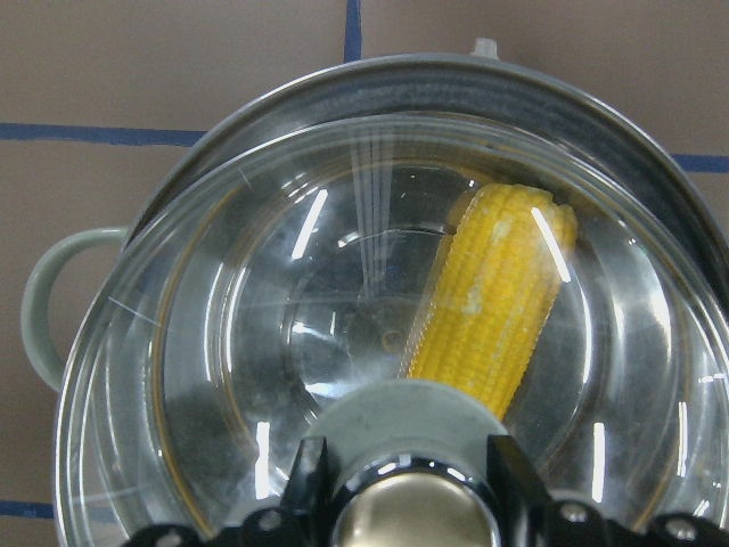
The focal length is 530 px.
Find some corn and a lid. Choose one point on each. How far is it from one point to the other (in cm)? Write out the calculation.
Corn: pixel (472, 342), depth ≈ 22.4 cm
Lid: pixel (304, 276), depth ≈ 25.9 cm
Offset across the image ≈ 8.0 cm
Depth offset = 25.9 - 22.4 = 3.5 cm
Total distance = √(offset across the image² + depth offset²) = √(8.0² + 3.5²) = 8.7 cm
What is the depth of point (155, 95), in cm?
31.7
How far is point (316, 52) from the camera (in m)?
0.313
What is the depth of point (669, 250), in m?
0.192
